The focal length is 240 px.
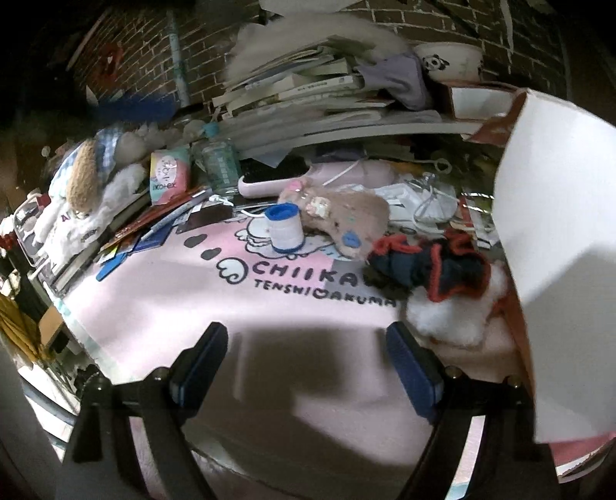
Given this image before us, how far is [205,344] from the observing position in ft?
0.301

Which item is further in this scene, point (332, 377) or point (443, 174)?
point (443, 174)

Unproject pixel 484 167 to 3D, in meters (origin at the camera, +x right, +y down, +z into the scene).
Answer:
(0.261, -0.139, 0.256)

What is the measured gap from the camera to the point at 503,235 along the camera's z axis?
0.067 metres

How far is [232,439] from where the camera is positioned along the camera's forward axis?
0.091 meters

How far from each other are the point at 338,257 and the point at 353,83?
0.244 m

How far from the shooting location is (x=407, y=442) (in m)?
0.079

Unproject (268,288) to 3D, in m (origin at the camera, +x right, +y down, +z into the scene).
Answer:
(-0.029, 0.021, 0.175)

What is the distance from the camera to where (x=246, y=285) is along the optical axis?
180 millimetres

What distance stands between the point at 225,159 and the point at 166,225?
0.126m

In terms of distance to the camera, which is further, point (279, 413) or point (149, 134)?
point (149, 134)

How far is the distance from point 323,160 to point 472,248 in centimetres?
23.0

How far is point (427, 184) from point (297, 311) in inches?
8.45

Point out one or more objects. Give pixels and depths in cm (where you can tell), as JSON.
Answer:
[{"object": "white paper bag", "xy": [554, 246]}, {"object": "pink mat", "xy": [185, 300], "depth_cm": 17.5}, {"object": "blue-capped white roll", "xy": [284, 228], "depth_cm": 18.7}, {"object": "tissue pack", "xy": [169, 177], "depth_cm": 30.9}, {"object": "water bottle", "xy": [221, 165]}, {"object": "beige plush toy", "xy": [347, 219], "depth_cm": 18.1}]

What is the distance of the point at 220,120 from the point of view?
0.405 metres

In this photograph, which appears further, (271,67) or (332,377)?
(271,67)

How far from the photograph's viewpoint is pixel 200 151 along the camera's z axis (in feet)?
1.149

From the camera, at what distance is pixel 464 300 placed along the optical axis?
3.81 inches
